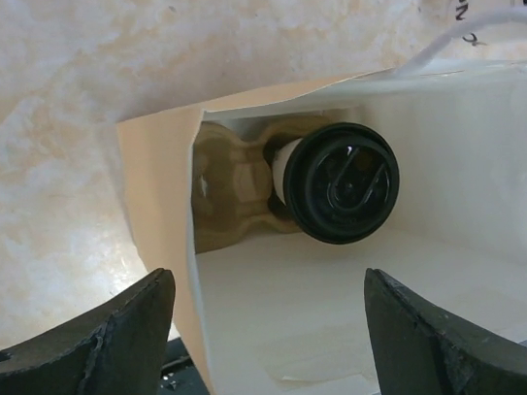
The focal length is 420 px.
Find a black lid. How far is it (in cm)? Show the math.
Position in the image: (342, 164)
Edge pixels: (341, 122), (341, 244)
Span in the image = 244 - 122 = 122 px
Physical span: about 8.6 cm
Distance from the camera = focal length * physical span / span in the image = 420 * 8.6 / 122 = 29.6 cm
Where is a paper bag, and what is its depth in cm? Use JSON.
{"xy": [502, 130], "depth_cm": 26.7}
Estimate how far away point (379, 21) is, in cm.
44.8
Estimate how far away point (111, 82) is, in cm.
35.1
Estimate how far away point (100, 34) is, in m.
0.341
